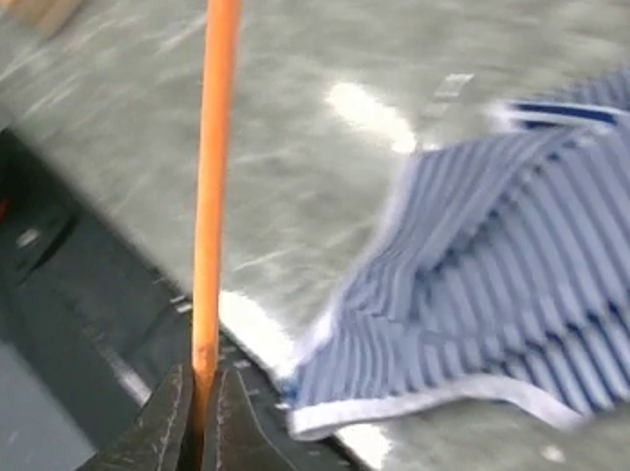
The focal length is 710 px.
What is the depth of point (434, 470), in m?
0.389
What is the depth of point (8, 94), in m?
0.584
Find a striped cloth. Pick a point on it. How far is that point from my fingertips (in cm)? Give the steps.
Where the fingertips would meet: at (203, 386), depth: about 14.9 cm
Striped cloth: at (553, 266), depth: about 33.5 cm
Ahead = object depth - fingertip depth = 33.5 - 14.9 = 18.6 cm
Right of the fingertips: about 15.9 cm
Down from the fingertips: about -3.4 cm
Total distance = sqrt(ahead^2 + right^2 + down^2) = sqrt(18.6^2 + 15.9^2 + (-3.4)^2) = 24.7 cm
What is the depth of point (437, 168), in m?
0.394
